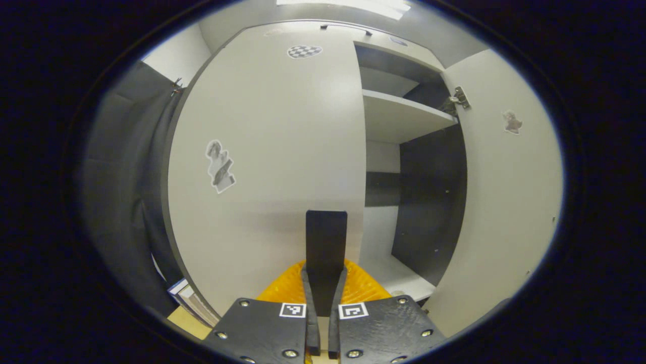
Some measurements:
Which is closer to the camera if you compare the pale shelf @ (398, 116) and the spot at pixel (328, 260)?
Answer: Going with the spot at pixel (328, 260).
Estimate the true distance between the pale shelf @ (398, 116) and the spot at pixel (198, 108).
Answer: Somewhere around 13.5 in.
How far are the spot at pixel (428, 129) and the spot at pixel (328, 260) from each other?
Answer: Around 15.0 in.
